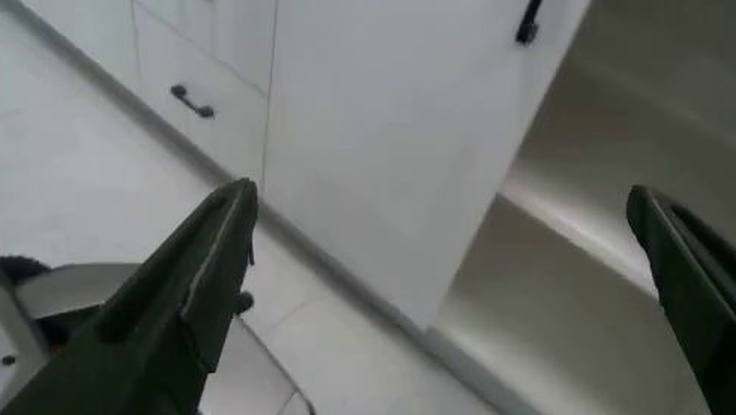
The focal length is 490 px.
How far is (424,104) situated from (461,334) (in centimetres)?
35.9

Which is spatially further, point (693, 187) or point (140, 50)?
point (140, 50)

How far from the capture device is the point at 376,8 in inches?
23.49

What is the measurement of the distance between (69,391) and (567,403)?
74.5 centimetres

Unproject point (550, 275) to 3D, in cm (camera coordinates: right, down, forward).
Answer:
(31.8, 11.9, 83.6)

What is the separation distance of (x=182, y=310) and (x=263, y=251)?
35.06 inches

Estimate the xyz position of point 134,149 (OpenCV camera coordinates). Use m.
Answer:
(-0.504, -0.126, 1.111)

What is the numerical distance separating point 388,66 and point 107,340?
1.920 ft

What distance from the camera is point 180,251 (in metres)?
0.10

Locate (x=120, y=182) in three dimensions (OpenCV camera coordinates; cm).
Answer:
(-50.1, -5.1, 104.4)

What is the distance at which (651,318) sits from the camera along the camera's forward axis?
2.623 feet

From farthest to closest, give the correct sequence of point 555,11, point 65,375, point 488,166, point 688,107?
point 688,107
point 488,166
point 555,11
point 65,375

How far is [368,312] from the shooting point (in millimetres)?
892

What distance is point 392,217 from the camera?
75.9 cm

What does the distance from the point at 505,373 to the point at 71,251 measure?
778mm

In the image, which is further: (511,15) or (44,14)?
(44,14)

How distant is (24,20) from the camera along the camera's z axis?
1382 millimetres

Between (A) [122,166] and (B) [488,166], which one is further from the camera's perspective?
(A) [122,166]

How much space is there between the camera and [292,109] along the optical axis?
0.80 meters

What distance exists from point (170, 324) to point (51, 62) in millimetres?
1453

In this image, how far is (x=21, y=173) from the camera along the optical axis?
1025mm

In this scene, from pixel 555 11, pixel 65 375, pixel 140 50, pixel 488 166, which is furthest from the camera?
pixel 140 50

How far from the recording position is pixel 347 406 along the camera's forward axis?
76.6 cm
